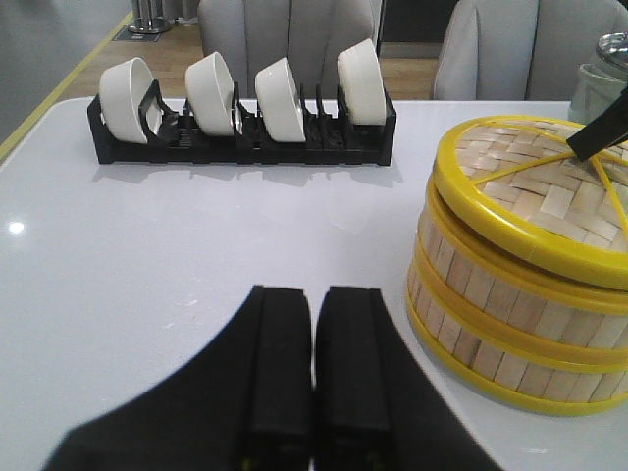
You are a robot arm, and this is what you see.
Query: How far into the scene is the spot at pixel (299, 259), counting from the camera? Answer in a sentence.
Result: The camera is separated from the spot at pixel (299, 259) by 20.5 in.
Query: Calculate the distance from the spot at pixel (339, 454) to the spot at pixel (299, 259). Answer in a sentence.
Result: The spot at pixel (339, 454) and the spot at pixel (299, 259) sit about 17.7 in from each other.
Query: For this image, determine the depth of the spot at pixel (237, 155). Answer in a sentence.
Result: The spot at pixel (237, 155) is at a depth of 26.4 in.
